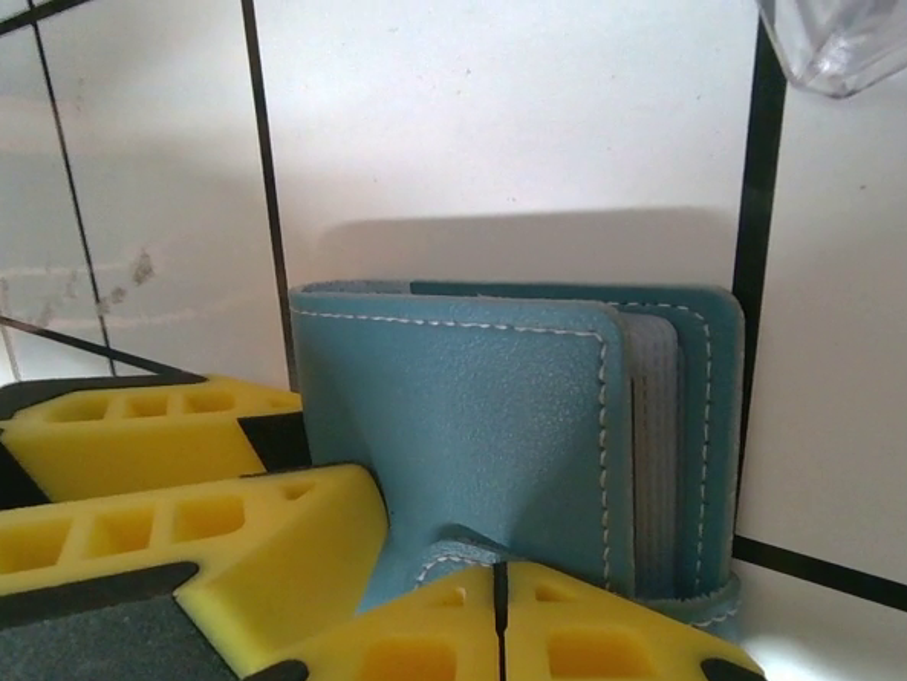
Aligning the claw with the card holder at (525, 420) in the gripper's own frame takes 0.3 centimetres to the right and 2.9 centimetres up.
